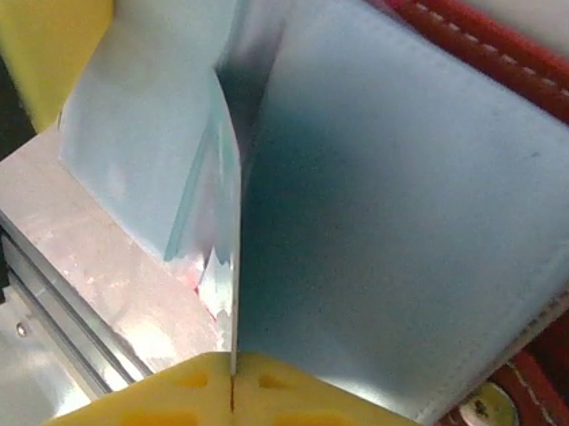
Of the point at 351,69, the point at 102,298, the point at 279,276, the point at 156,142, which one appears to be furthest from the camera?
the point at 102,298

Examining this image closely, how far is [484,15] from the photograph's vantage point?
0.080 meters

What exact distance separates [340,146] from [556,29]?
34 millimetres

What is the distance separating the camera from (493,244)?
0.255ft

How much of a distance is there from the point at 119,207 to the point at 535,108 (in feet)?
0.384

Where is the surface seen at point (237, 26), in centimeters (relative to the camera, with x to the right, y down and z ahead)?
(-0.9, -3.6, 10.1)

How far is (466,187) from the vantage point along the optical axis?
3.06 inches

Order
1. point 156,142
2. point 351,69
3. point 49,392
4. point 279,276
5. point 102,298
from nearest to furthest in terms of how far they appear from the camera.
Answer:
point 351,69, point 279,276, point 156,142, point 102,298, point 49,392

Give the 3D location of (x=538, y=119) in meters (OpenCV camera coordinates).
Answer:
(0.031, -0.012, 0.069)

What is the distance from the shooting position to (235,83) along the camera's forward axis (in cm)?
11.0

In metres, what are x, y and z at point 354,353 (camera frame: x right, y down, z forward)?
(0.013, 0.026, 0.102)

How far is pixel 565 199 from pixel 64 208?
8.13 inches

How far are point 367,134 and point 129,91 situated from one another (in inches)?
2.86

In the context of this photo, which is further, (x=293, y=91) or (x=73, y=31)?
(x=73, y=31)

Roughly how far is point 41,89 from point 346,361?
0.282ft

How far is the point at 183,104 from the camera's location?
0.394 ft

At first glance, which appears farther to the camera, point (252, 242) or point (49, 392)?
point (49, 392)

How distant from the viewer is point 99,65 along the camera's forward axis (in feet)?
0.451

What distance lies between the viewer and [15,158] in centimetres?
25.4

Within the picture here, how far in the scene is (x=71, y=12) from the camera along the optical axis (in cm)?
11.2

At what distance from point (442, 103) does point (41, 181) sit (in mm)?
211

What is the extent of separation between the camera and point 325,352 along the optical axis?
0.349 feet

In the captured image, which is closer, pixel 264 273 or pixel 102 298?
pixel 264 273
